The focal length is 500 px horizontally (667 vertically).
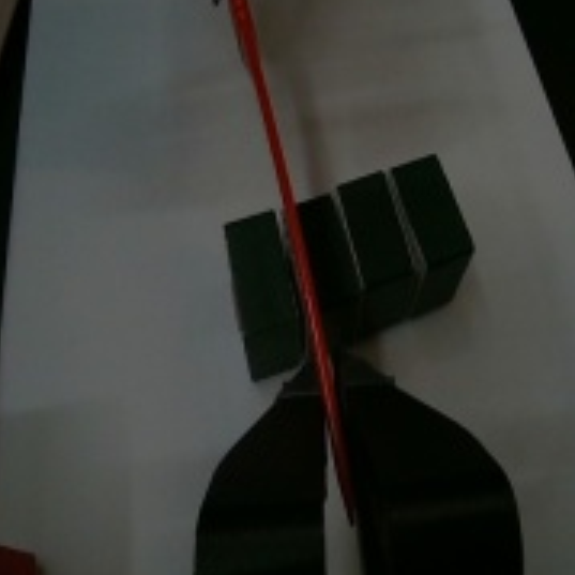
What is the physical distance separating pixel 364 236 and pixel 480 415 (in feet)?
0.207

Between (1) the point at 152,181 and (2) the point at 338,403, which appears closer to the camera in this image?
(2) the point at 338,403

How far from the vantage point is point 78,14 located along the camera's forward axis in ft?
0.856

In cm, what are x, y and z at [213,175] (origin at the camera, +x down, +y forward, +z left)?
(-3.6, 21.6, 3.1)

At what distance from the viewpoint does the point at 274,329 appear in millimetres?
152

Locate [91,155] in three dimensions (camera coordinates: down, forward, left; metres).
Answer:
(-0.044, 0.225, 0.086)

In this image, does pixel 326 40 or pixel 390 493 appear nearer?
pixel 390 493

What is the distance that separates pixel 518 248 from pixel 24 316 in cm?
19.5

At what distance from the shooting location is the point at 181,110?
23.1cm

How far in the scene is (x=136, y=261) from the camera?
203mm

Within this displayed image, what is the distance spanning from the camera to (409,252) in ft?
0.515

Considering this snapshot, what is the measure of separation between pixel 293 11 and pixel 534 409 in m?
0.183

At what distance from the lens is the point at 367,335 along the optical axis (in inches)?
7.07

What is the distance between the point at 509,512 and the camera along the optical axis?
7.1cm

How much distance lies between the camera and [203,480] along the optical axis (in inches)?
6.60

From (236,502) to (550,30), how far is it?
0.244 meters

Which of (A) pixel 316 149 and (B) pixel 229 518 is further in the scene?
(A) pixel 316 149

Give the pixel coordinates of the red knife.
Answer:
(277, 155)
